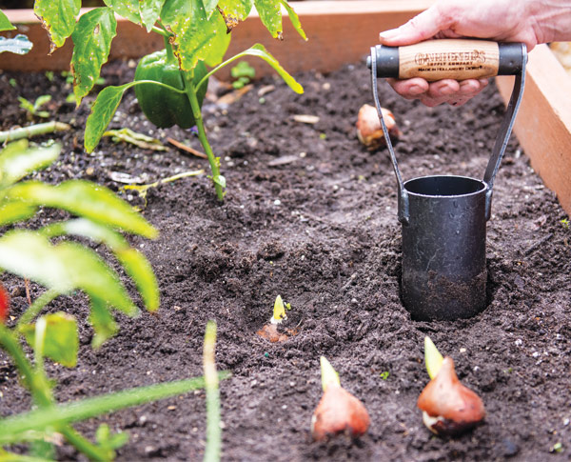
- Can the hand, opened 2 centimetres, get around the plant stem located at (204, 134)? Return a boolean.
- True
- Which is bigger in real life, the metal bulb planter or the green leaf located at (85, 203)?
- The metal bulb planter.
- Of the green leaf located at (85, 203) and the metal bulb planter, which one is farther from the camera?
- The metal bulb planter.
- what length is the curved metal handle bracket located at (389, 146)
- 15.9 centimetres.
